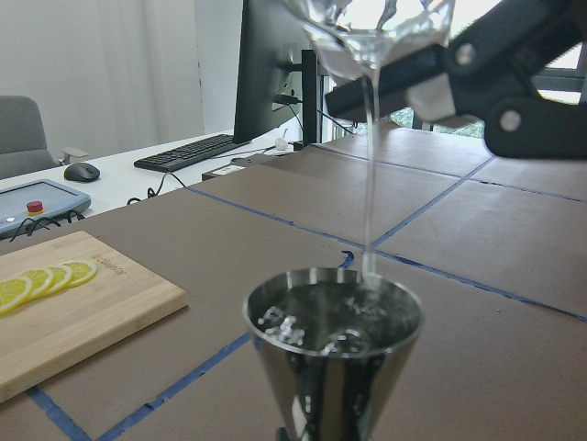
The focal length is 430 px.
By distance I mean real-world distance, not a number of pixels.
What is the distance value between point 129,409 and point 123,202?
0.769m

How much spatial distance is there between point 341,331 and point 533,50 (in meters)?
0.095

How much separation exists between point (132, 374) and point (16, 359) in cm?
9.6

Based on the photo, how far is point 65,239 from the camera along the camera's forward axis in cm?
56.8

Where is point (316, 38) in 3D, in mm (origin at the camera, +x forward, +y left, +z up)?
(116, -6, 50)

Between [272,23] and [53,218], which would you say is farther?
[272,23]

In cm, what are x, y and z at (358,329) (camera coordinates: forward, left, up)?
(13.9, -2.1, -3.5)

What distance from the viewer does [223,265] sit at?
1.776 feet

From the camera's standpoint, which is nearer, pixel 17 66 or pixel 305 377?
pixel 305 377

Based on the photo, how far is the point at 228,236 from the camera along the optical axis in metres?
0.620

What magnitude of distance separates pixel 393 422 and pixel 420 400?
1.33 inches

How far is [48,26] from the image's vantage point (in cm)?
226.5

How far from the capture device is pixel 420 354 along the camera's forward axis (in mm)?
393

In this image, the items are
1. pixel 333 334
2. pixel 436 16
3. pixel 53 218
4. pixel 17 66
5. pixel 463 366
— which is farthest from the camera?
pixel 17 66

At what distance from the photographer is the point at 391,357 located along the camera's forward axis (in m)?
0.107

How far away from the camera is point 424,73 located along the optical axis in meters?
0.112

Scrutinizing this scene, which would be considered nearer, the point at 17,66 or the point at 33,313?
the point at 33,313

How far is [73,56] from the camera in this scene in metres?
2.405

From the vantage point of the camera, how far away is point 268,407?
0.336 metres

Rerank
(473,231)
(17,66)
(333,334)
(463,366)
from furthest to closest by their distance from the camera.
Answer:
(17,66), (473,231), (463,366), (333,334)

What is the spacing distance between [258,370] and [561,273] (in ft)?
1.312

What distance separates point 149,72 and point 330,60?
2.641 metres

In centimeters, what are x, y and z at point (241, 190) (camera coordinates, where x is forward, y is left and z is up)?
(79.9, 9.8, 6.0)
